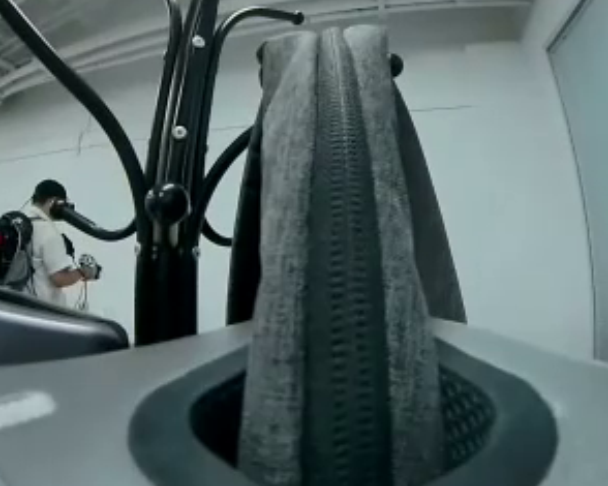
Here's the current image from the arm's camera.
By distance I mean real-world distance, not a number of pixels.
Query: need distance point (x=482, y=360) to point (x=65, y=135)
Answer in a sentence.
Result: I'd say 3.77 meters.
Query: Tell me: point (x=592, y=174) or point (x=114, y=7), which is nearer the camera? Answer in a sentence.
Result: That's point (x=592, y=174).
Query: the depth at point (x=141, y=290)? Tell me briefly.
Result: About 0.25 meters.
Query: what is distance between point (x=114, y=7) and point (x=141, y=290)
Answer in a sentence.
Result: I get 2.97 meters.
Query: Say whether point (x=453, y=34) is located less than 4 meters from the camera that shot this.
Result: Yes.
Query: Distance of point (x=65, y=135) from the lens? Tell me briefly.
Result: Somewhere near 2.71 meters.
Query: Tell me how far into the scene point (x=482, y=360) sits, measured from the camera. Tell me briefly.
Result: Estimated at 0.07 meters.
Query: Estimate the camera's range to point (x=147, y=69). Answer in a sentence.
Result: I'd estimate 2.36 meters.
